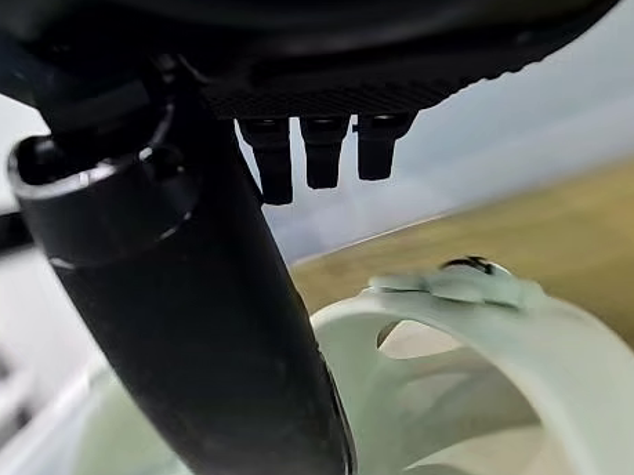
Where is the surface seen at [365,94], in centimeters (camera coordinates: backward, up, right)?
(-6.7, 2.3, 0.8)

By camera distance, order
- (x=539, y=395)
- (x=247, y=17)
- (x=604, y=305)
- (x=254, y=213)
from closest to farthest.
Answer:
(x=247, y=17) → (x=254, y=213) → (x=539, y=395) → (x=604, y=305)

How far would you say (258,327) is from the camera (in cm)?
7.3

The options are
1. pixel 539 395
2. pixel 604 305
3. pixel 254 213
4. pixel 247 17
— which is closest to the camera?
pixel 247 17

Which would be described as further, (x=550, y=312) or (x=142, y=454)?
(x=142, y=454)

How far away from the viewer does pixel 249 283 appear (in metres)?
0.070

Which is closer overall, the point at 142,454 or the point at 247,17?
the point at 247,17

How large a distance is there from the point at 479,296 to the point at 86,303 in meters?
0.112

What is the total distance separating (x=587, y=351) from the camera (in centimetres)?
12.4

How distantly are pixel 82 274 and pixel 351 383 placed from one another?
0.145 meters

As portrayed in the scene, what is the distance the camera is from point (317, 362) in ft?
0.282

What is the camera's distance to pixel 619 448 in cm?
11.1

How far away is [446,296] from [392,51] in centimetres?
9.9

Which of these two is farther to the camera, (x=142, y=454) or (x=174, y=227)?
(x=142, y=454)

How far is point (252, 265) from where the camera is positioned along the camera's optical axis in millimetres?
70

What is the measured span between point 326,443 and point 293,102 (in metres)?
0.073

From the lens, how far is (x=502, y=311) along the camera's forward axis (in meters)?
0.131

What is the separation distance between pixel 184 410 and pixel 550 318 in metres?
0.108

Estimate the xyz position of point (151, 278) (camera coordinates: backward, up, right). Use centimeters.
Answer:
(-6.1, -0.6, -2.5)

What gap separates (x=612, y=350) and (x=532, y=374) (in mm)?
36

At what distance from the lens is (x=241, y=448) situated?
0.085 metres

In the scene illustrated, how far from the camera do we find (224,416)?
79 millimetres

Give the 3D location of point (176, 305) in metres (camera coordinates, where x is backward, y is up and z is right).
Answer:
(-0.065, -0.011, -0.023)
